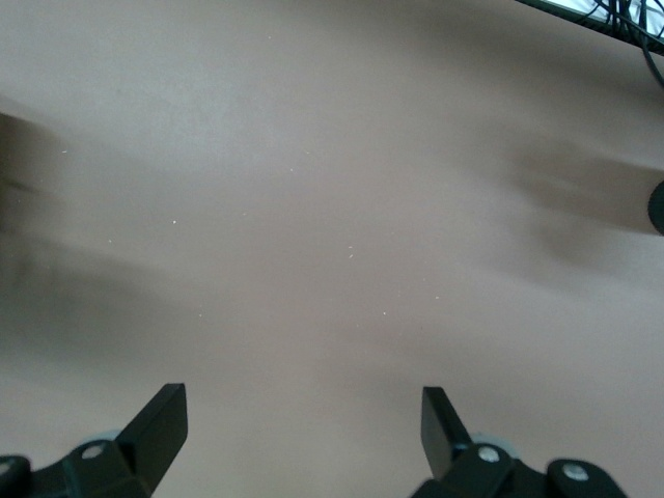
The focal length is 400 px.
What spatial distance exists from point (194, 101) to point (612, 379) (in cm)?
76.1

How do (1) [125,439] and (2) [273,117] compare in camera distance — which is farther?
(2) [273,117]

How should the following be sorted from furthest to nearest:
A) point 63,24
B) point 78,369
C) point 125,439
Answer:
point 78,369 → point 63,24 → point 125,439

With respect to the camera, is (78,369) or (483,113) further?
(78,369)

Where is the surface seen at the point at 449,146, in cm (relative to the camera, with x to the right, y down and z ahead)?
(16.8, -15.1, 58.3)

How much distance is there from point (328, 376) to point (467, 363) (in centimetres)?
21.5

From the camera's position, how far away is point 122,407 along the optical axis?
62.5 cm

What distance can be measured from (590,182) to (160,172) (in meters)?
0.635

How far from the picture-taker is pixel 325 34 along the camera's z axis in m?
0.567

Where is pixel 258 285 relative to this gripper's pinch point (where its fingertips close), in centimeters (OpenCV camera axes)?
(-10.3, -0.7, 44.1)

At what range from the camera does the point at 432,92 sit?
1.888 feet

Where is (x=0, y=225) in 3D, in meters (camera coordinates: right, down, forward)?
(-0.499, -0.037, 0.594)

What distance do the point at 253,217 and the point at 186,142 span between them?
0.477 ft

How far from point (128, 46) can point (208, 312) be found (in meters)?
0.402

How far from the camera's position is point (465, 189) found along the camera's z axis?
59.0cm

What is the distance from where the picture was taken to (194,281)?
0.604m

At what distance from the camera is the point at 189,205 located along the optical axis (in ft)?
1.942

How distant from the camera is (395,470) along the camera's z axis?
2.087ft

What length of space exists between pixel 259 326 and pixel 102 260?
257mm

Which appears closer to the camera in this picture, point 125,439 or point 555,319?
point 125,439

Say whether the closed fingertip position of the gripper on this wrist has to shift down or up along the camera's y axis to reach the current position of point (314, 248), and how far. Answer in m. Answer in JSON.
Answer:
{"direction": "up", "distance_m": 0.063}

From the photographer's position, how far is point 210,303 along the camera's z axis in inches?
23.91

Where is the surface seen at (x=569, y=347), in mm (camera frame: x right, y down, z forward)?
(362, 149, 615)

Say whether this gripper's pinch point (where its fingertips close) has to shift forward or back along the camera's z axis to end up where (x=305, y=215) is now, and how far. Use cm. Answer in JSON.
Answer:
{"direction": "forward", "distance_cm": 43.0}

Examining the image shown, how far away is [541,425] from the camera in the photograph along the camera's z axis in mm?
628

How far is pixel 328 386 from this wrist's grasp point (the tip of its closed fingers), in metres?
0.482

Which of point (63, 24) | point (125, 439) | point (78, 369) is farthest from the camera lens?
point (78, 369)
